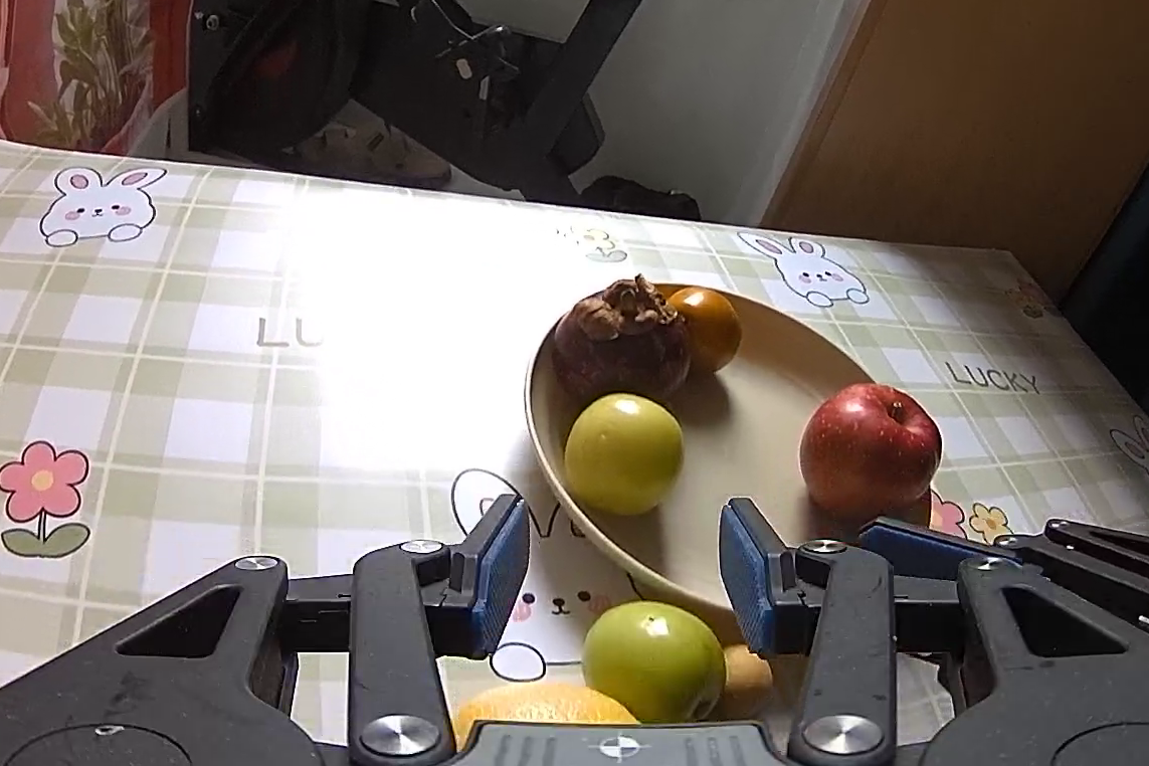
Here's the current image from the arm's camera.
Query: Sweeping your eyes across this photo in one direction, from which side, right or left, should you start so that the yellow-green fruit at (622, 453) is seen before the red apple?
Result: left
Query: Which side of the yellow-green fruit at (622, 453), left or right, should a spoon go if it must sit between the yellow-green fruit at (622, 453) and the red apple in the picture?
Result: right
